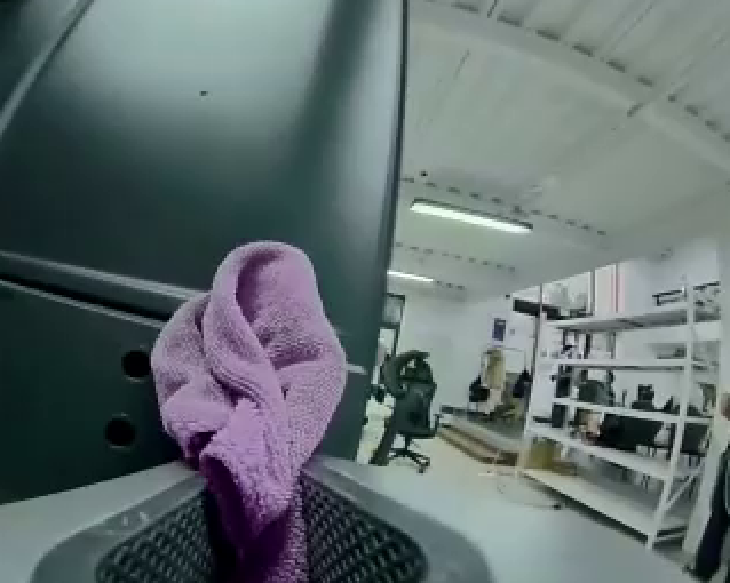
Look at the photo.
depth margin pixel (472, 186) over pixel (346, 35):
297.0 cm
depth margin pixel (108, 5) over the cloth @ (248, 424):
10.2 cm
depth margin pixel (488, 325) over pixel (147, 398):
435.9 cm
